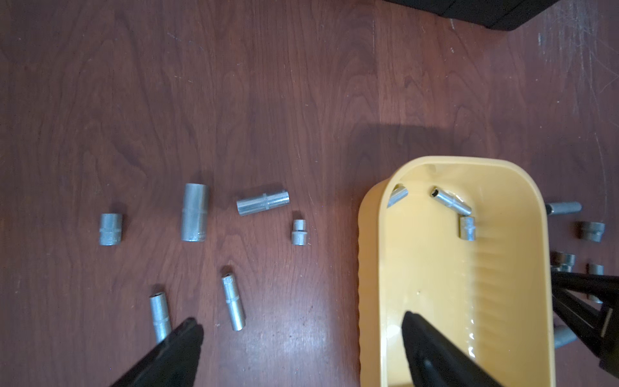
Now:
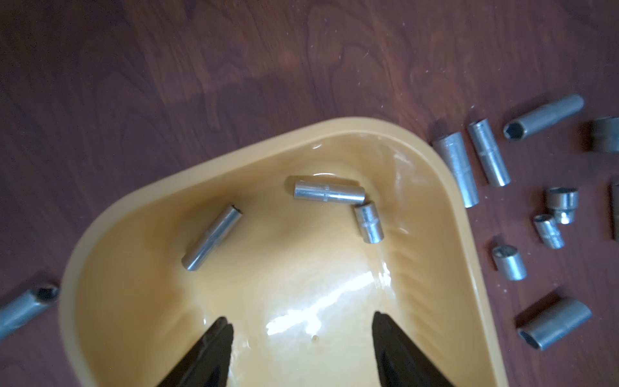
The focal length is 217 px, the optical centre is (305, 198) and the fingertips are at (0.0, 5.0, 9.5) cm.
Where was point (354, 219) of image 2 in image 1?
[457, 223]
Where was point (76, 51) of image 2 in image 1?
[348, 79]
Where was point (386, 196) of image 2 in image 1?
[483, 216]
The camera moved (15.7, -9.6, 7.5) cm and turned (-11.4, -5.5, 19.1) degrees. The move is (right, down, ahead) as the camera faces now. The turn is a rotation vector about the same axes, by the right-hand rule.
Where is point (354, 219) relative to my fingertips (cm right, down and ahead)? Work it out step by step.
Match in image 1: (457, 223)
Lens distortion: small
With the camera's turn undone = (457, 223) rotated by (11.4, 5.5, -19.1) degrees = (486, 121)
Shift in x = 486 - 354 = 132 px
Pixels from centre = 486 - 305 = 181 px
Depth = (focal length * move right - pixels from centre * move ahead) / shift = (217 * 15.7 - 181 * 7.5) / 132 = (3406.9 - 1357.5) / 132 = 2049.4 / 132 = 15.5 cm
Right of the camera = (x - centre x) * depth / focal length = (354 - 305) * 15.5 / 217 = 3.5 cm
Down from the camera = (y - centre y) * depth / focal length = (219 - 198) * 15.5 / 217 = 1.5 cm
Offset = (right, down, depth) - fingertips = (3.5, 1.5, 15.5) - (0.0, 5.0, 9.5) = (3.5, -3.5, 6.0) cm
Between the fingers? no
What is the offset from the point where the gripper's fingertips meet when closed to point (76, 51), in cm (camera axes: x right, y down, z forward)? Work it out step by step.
Match in image 1: (348, 79)
Lens distortion: small
With the camera's turn undone = (348, 79) rotated by (11.4, 5.5, -19.1) degrees = (321, 0)
Shift in x = 321 - 76 = 245 px
Pixels from centre = 321 - 305 = 16 px
Depth = (focal length * move right - pixels from centre * move ahead) / shift = (217 * 15.7 - 16 * 7.5) / 245 = (3406.9 - 120) / 245 = 3286.9 / 245 = 13.4 cm
Right of the camera: about -14.1 cm
Down from the camera: about -8.5 cm
Offset = (right, down, depth) - fingertips = (-14.1, -8.5, 13.4) - (0.0, 5.0, 9.5) = (-14.1, -13.5, 3.9) cm
Between the fingers? no
